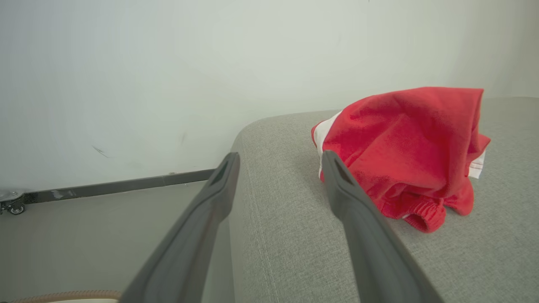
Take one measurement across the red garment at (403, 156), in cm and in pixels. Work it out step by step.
Real size ≈ 13.7 cm
Edge pixels: (394, 91), (413, 226)
Size in pixels = √((413 - 394)² + (226 - 91)²) = 136 px
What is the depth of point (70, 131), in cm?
65.2
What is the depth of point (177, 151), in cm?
78.1
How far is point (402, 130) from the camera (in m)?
0.181
